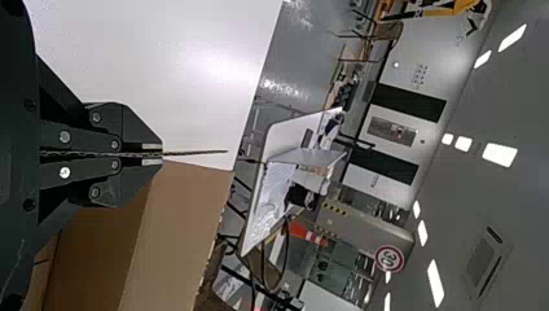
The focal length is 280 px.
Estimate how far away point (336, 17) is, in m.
3.444
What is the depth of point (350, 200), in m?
10.114
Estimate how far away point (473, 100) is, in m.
7.095
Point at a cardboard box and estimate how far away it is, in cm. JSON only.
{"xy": [134, 249], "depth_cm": 23.1}
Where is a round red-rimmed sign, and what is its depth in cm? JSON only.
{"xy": [390, 255], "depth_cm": 446.7}
